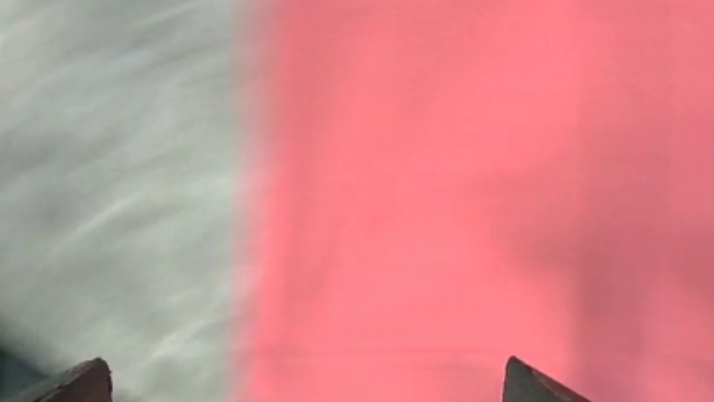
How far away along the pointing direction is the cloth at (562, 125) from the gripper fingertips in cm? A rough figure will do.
~9 centimeters
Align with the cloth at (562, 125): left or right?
right
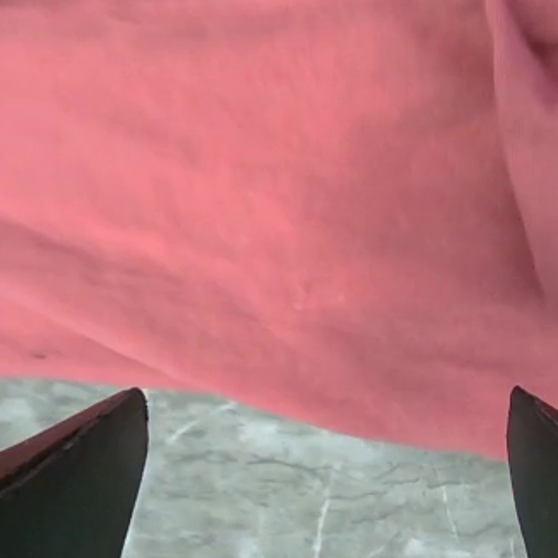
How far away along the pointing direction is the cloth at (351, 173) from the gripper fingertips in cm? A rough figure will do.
~7 centimeters
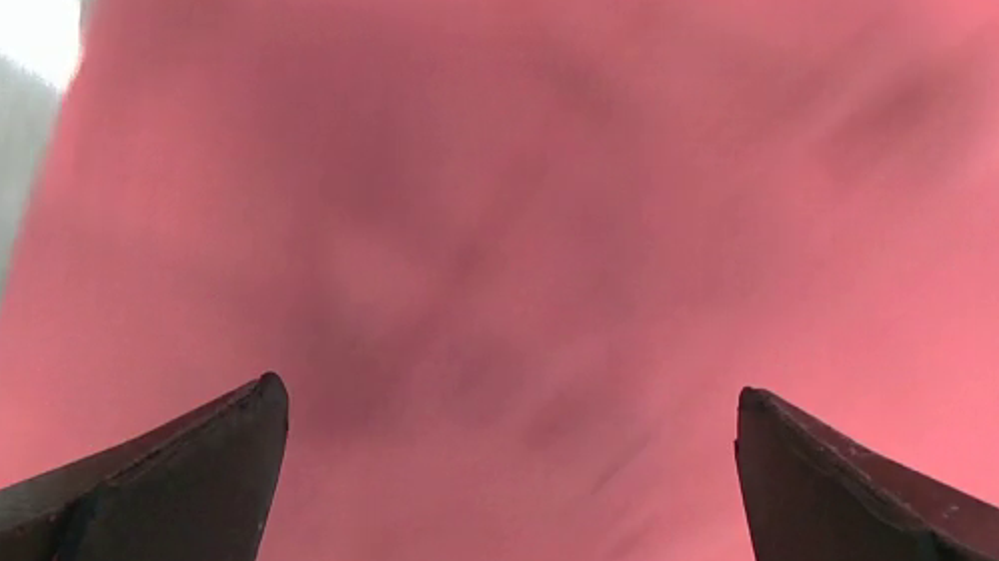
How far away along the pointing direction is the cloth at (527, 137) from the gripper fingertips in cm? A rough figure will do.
~6 centimeters
